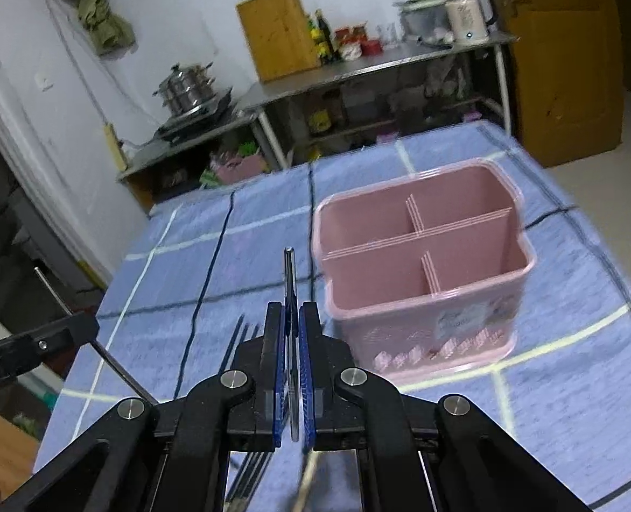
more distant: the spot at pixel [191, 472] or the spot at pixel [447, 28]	The spot at pixel [447, 28].
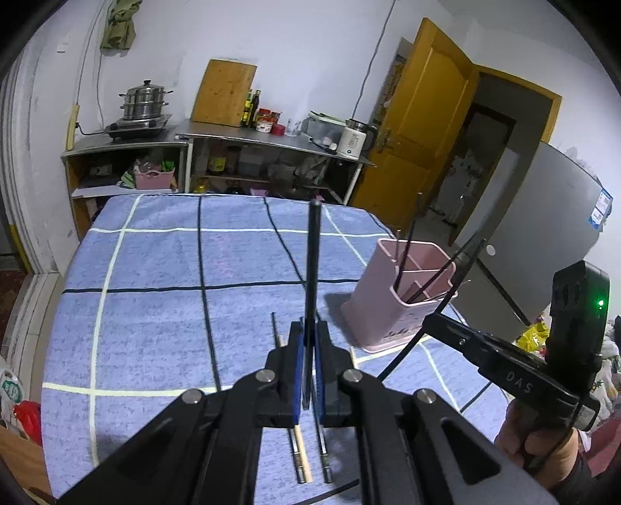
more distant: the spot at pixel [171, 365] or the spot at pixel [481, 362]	The spot at pixel [171, 365].
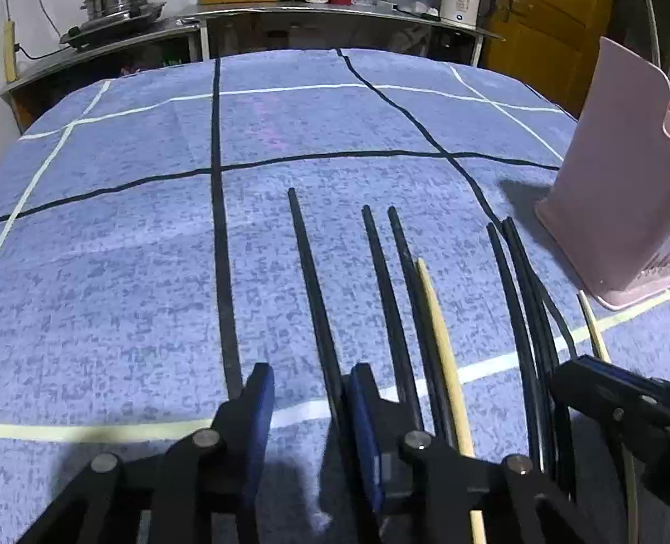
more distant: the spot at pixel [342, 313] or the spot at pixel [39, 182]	The spot at pixel [39, 182].
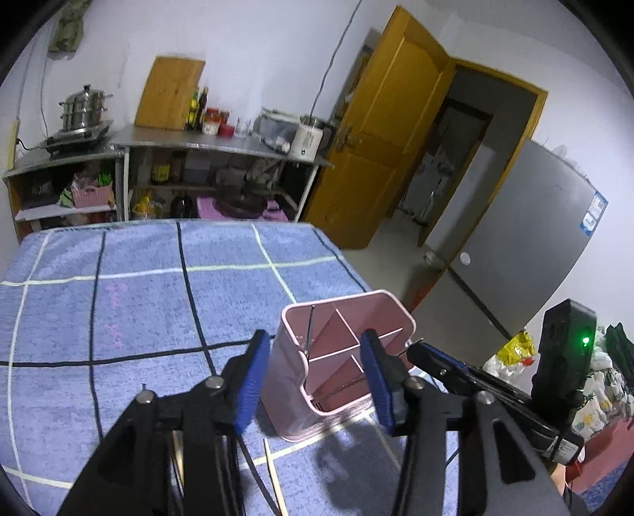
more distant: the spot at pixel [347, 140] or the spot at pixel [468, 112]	The spot at pixel [468, 112].
